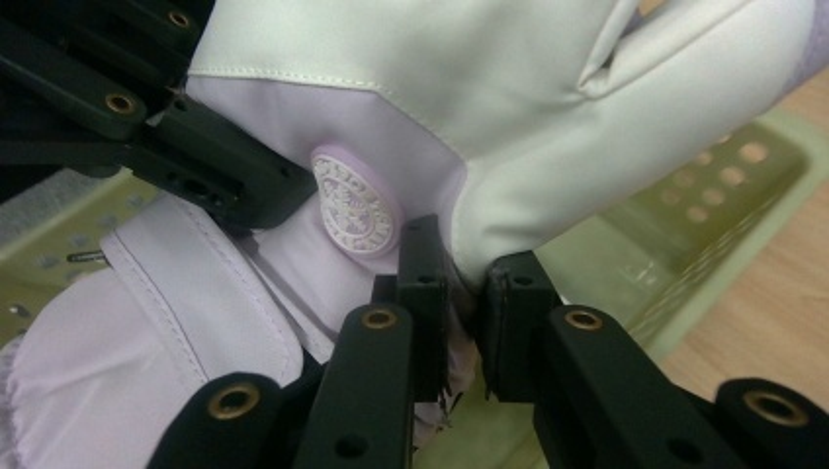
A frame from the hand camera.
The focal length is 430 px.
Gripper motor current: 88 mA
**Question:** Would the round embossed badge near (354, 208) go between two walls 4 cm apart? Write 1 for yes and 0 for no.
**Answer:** 1

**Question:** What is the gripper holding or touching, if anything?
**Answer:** The gripper is pinching a white and pale purple glove.

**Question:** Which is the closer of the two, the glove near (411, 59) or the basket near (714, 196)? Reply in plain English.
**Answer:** In this photo, of the glove near (411, 59) and the basket near (714, 196), the one closer to the camera is the glove.

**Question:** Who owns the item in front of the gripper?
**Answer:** The photo can't tell me that.

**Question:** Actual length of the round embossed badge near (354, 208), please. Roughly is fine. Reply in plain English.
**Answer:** In the real world, the longest dimension of the round embossed badge near (354, 208) is about 3 cm.

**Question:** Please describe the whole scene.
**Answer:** A black gripper with brass-coloured rings at its joints is pinching a white and pale purple glove that has a round raised emblem on it. Behind the glove is a light green plastic basket with holes in its sides. A light wood-look surface shows on the right.

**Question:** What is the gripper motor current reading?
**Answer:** The gripper motor current reads 88 mA.

